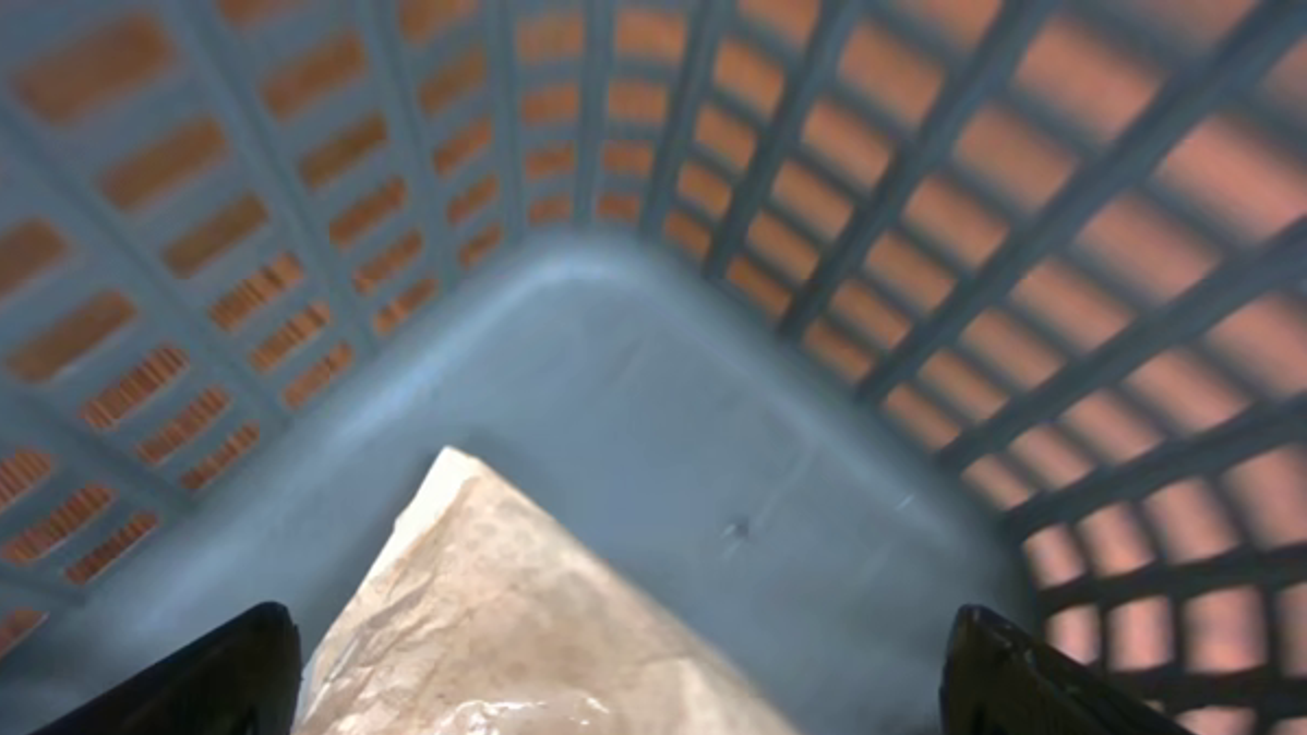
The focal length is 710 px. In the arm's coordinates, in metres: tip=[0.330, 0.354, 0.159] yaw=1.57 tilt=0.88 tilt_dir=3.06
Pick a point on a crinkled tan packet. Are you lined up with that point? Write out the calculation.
Crinkled tan packet: pixel (544, 633)
Going straight down, the gripper lands at: (560, 679)
Offset right in the image ≈ -0.006 m
Offset up in the image ≈ 0.013 m
Image right, in the arm's axes = (cos(yaw), sin(yaw)) = (cos(1.57), sin(1.57)) = (0.001, 1.000)
Image up, in the arm's axes = (-sin(yaw), cos(yaw)) = (-1.000, 0.001)
Move = offset right * image right + offset up * image up = -0.006 * (0.001, 1.000) + 0.013 * (-1.000, 0.001) = (-0.013, -0.006) m
Target = tip + move = (0.330, 0.354) + (-0.013, -0.006) = (0.317, 0.348) m
Length of the move = sqrt((-0.013)^2 + (-0.006)^2) = 0.014 m
Lined up (within 0.02 m)? 0.014 < 0.02, so yes
